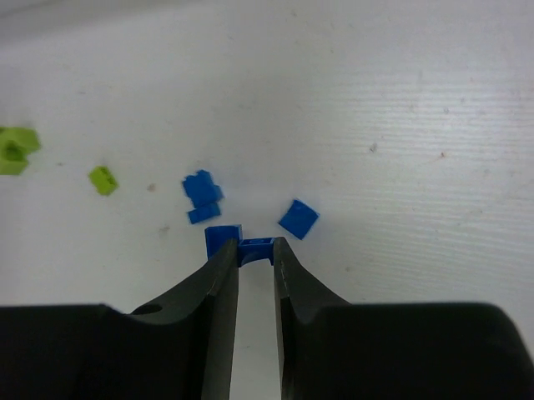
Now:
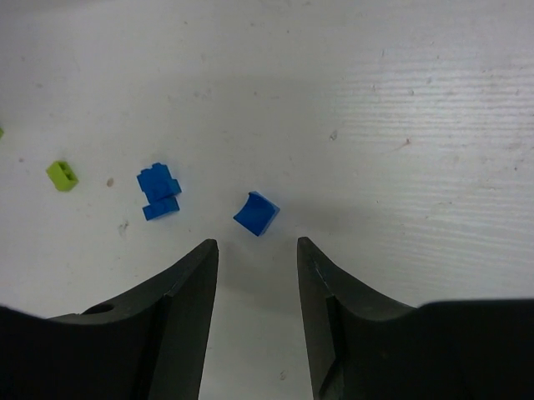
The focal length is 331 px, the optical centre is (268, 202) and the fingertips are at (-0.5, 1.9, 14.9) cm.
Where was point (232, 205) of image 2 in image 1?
[275, 210]
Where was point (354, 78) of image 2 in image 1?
[393, 96]
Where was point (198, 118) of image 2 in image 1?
[243, 129]
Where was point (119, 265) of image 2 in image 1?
[158, 266]
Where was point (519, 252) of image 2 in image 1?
out of view
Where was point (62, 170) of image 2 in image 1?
[104, 175]
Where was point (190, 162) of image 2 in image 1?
[234, 169]
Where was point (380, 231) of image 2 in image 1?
[416, 236]
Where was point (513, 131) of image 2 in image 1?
out of view
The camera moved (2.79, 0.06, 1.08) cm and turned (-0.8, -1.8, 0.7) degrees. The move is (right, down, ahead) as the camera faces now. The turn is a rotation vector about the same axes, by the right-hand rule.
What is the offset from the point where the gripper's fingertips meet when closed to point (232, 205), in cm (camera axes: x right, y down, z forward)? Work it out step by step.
In image 1: (275, 210)
Lens distortion: small
Without the rotation = (275, 210) rotated by (0.8, 1.8, -0.7) degrees = (285, 205)
Shift in x = 285 − 232 = 53 px
Pixels from centre = 285 − 268 = 17 px
Depth = (focal length × move right − pixels from centre × move ahead) / shift = (331 × 2.79 − 17 × 1.08) / 53 = (923.49 − 18.36) / 53 = 905.13 / 53 = 17.1 cm
Right of the camera = (x − centre x) × depth / focal length = (232 − 268) × 17.1 / 331 = -1.9 cm
Down from the camera = (y − centre y) × depth / focal length = (205 − 202) × 17.1 / 331 = 0.2 cm
From the fingertips = (right, down, depth) − fingertips = (-1.9, 0.2, 17.1) − (-0.5, 1.9, 14.9) = (-1.4, -1.7, 2.2) cm
Would the fingertips close on that exact spot? no
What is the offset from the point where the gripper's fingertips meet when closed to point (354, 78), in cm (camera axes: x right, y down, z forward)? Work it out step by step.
In image 1: (393, 96)
Lens distortion: small
Without the rotation = (393, 96) rotated by (0.8, 1.8, -0.7) degrees = (404, 88)
Shift in x = 404 − 354 = 50 px
Pixels from centre = 404 − 268 = 136 px
Depth = (focal length × move right − pixels from centre × move ahead) / shift = (331 × 2.79 − 136 × 1.08) / 50 = (923.49 − 146.88) / 50 = 776.61 / 50 = 15.5 cm
Right of the camera = (x − centre x) × depth / focal length = (354 − 268) × 15.5 / 331 = 4.0 cm
Down from the camera = (y − centre y) × depth / focal length = (78 − 202) × 15.5 / 331 = -5.8 cm
From the fingertips = (right, down, depth) − fingertips = (4.0, -5.8, 15.5) − (-0.5, 1.9, 14.9) = (4.5, -7.7, 0.6) cm
Would the fingertips close on that exact spot? no
